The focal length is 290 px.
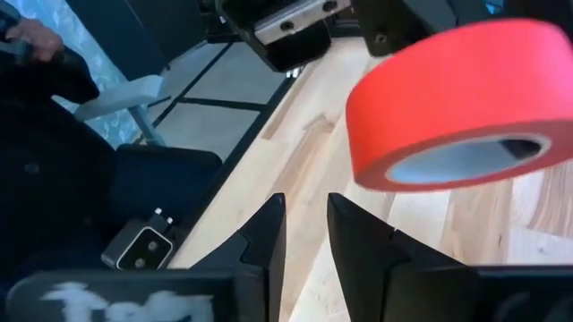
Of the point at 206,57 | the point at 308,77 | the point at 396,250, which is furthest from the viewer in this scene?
the point at 206,57

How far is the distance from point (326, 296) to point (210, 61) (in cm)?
255.9

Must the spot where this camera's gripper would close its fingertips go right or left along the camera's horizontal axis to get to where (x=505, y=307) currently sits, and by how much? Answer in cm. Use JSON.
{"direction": "right", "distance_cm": 1.7}

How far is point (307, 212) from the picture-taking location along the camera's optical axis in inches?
11.23

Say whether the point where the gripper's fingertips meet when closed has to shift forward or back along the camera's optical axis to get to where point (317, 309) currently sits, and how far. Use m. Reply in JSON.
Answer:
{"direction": "forward", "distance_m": 0.116}

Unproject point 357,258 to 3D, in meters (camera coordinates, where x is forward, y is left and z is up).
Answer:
(0.082, -0.020, -0.028)

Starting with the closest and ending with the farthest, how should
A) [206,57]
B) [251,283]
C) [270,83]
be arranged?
1. [251,283]
2. [270,83]
3. [206,57]

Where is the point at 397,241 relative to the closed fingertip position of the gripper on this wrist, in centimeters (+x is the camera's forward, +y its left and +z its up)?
(-3.8, -1.7, -0.1)

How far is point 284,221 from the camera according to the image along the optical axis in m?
0.088

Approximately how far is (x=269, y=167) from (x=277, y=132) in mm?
57

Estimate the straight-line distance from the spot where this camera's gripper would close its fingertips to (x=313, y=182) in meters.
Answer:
0.199

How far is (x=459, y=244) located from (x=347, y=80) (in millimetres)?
255

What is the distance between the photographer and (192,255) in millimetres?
292

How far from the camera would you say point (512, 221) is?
22.4 cm

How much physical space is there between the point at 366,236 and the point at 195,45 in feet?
10.513

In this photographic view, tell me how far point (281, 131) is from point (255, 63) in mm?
2014

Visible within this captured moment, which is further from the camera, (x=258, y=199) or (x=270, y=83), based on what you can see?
(x=270, y=83)

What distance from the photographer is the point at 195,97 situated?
2.155 m

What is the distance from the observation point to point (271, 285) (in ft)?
0.222

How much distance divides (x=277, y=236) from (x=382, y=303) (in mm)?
29

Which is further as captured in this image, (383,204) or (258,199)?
(258,199)

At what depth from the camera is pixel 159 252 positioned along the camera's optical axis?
0.920 feet

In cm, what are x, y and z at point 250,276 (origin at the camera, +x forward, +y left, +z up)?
(4.6, 0.5, -1.8)

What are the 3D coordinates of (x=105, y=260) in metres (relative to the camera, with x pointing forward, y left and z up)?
(0.256, 0.158, -0.089)

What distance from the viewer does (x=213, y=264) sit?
0.198ft

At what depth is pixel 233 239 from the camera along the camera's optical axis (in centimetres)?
7.2

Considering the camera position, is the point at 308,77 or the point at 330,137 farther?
the point at 308,77
